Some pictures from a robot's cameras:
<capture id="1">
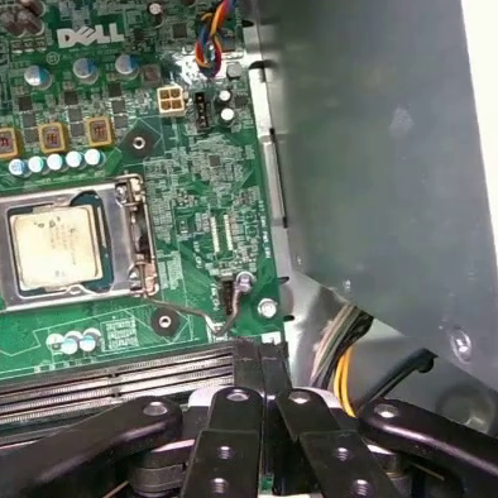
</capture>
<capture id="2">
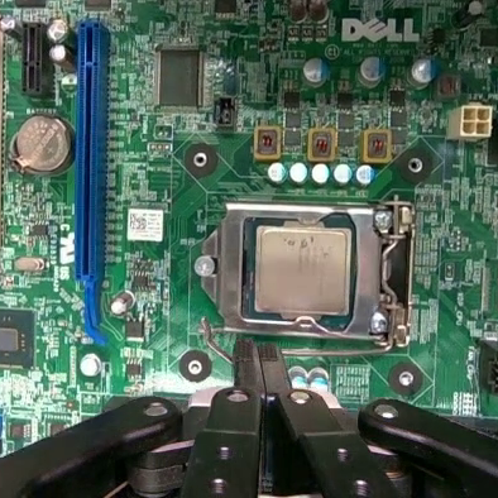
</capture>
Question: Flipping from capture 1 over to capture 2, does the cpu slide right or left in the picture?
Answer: right

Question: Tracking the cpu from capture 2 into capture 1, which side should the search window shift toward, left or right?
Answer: left

